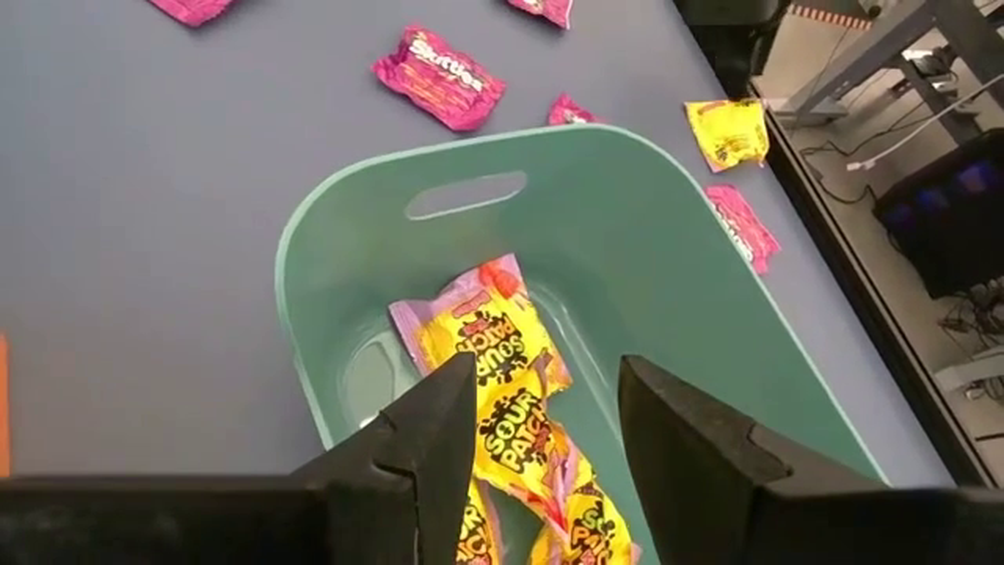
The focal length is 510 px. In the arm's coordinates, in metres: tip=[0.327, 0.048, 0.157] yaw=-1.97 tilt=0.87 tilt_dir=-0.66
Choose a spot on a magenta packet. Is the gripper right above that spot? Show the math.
Magenta packet: pixel (758, 245)
Going straight down, the gripper lands at: (426, 467)
Error right in the image: about 0.261 m
Error up in the image: about 0.184 m
Image right, in the arm's axes = (cos(yaw), sin(yaw)) = (cos(-1.97), sin(-1.97)) = (-0.389, -0.921)
Image up, in the arm's axes = (-sin(yaw), cos(yaw)) = (0.921, -0.389)
Move = error right * image right + error up * image up = 0.261 * (-0.389, -0.921) + 0.184 * (0.921, -0.389) = (0.068, -0.312) m
Goal = tip + move = (0.327, 0.048) + (0.068, -0.312) = (0.395, -0.264) m
Length of the move = sqrt(0.068^2 + (-0.312)^2) = 0.319 m
Lined up (within 0.02 m)? 0.319 >= 0.02, so no
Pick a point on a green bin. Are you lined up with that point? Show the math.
Green bin: pixel (643, 283)
Going straight down, the gripper lands at: (426, 467)
Error right in the image: about 0.100 m
Error up in the image: about 0.090 m
Image right, in the arm's axes = (cos(yaw), sin(yaw)) = (cos(-1.97), sin(-1.97)) = (-0.389, -0.921)
Image up, in the arm's axes = (-sin(yaw), cos(yaw)) = (0.921, -0.389)
Move = error right * image right + error up * image up = 0.100 * (-0.389, -0.921) + 0.090 * (0.921, -0.389) = (0.044, -0.127) m
Goal = tip + move = (0.327, 0.048) + (0.044, -0.127) = (0.371, -0.079) m
Length of the move = sqrt(0.044^2 + (-0.127)^2) = 0.134 m
Lined up (within 0.02 m)? 0.134 >= 0.02, so no
